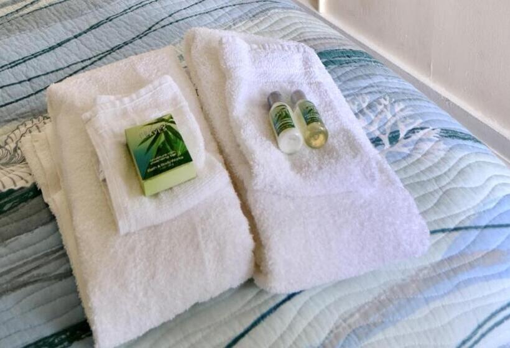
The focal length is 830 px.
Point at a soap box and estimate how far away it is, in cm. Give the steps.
Pixel: (160, 155)
Opposite edges: (147, 122), (171, 186)
Apparent span = √((171 - 147)² + (186 - 122)²) = 68 px
True span ≈ 6.8 cm
Depth = focal length × true span / apparent span = 830 × 6.8 / 68 = 83.0 cm
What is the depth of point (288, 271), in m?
0.819
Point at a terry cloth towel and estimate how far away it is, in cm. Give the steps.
Pixel: (308, 183)
Opposite edges: (211, 30), (367, 270)
Apparent span = √((367 - 211)² + (270 - 30)²) = 286 px
True span ≈ 29.7 cm
Depth = focal length × true span / apparent span = 830 × 29.7 / 286 = 86.2 cm
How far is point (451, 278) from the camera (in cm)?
88.1
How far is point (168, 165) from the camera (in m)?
0.814
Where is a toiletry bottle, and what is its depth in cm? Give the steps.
Pixel: (283, 124)
Opposite edges: (272, 92), (293, 152)
Apparent span = √((293 - 272)² + (152 - 92)²) = 64 px
True span ≈ 6.7 cm
Depth = focal length × true span / apparent span = 830 × 6.7 / 64 = 86.9 cm
